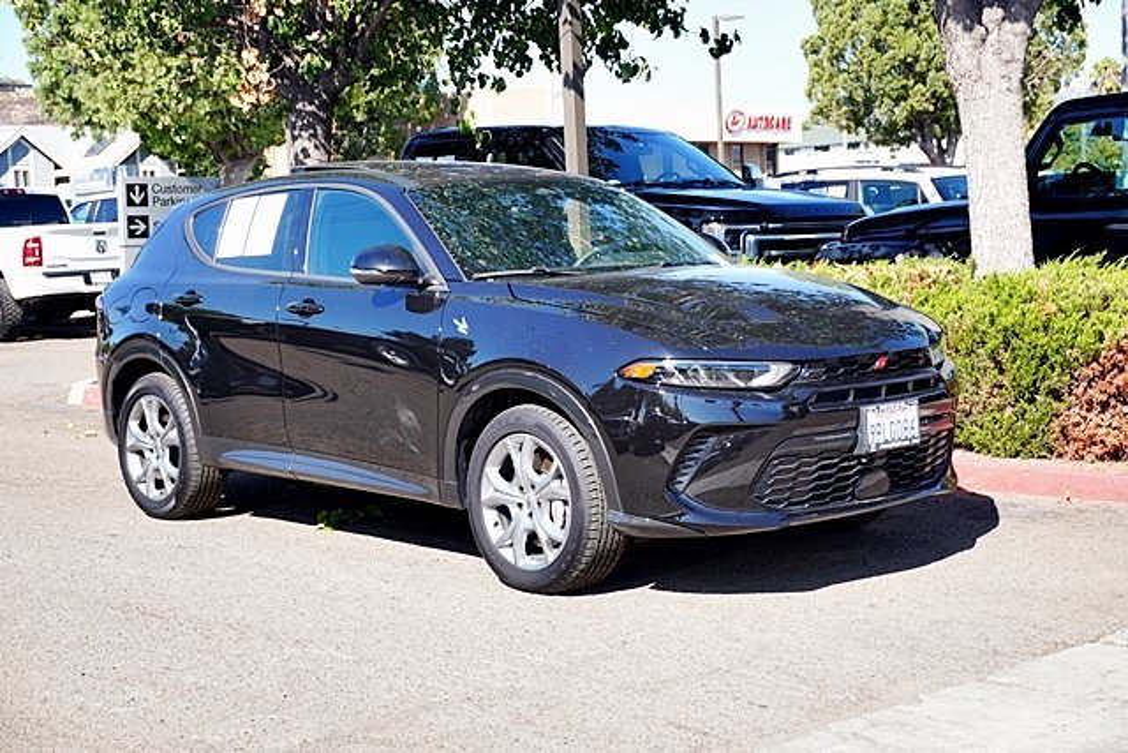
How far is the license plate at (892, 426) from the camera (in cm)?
608.6
